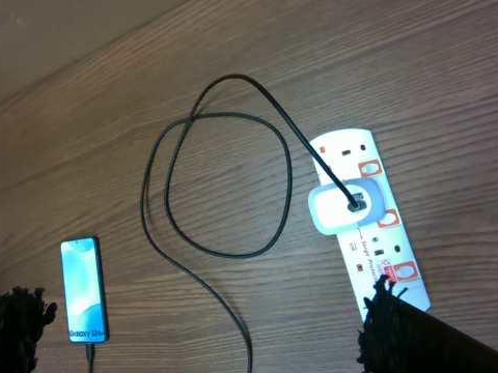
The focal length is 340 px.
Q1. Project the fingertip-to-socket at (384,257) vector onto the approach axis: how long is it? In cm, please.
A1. 21.0 cm.

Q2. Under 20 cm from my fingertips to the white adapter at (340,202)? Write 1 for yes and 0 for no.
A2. 0

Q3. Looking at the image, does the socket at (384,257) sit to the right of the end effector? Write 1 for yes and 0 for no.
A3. 1

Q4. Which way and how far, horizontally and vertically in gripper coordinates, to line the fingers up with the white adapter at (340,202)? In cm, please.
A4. 13.2 cm to the right, 8.3 cm down.

